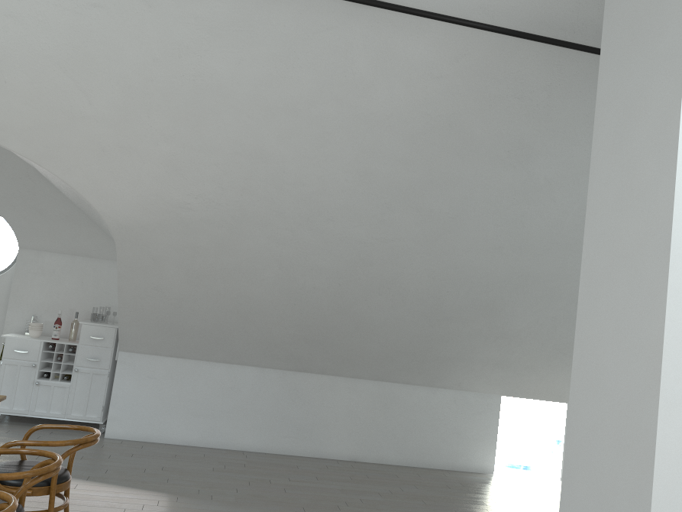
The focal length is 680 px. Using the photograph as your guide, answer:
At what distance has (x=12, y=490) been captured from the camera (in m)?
3.75

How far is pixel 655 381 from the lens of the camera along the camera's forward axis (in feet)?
9.30

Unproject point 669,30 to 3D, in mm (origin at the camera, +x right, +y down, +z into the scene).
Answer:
(1500, -1030, 3052)

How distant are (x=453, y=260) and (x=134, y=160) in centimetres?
289

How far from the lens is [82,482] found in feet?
18.2

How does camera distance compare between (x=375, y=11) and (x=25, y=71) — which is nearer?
(x=375, y=11)

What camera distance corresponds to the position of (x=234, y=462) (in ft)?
22.5

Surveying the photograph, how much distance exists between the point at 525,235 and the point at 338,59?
2.41 meters

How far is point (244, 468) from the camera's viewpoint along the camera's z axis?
264 inches

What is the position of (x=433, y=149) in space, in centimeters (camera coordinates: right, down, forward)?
(71, -82, 515)

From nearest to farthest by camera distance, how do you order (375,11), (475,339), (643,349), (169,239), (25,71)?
(643,349) → (375,11) → (25,71) → (169,239) → (475,339)

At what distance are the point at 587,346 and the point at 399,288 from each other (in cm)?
317

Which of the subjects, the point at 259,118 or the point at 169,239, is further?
the point at 169,239

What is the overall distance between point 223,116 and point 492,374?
445cm

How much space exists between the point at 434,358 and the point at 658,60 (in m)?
4.79

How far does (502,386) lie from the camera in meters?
7.88

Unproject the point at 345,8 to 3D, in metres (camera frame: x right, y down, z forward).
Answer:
(0.03, -1.58, 4.25)

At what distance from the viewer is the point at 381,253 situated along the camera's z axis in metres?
6.08

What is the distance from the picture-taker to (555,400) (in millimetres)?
8144

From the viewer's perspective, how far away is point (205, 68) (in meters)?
4.59

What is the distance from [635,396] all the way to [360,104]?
2767 mm

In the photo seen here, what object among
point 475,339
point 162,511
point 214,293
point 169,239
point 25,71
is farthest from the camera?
point 475,339

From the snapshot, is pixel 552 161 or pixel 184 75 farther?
pixel 552 161
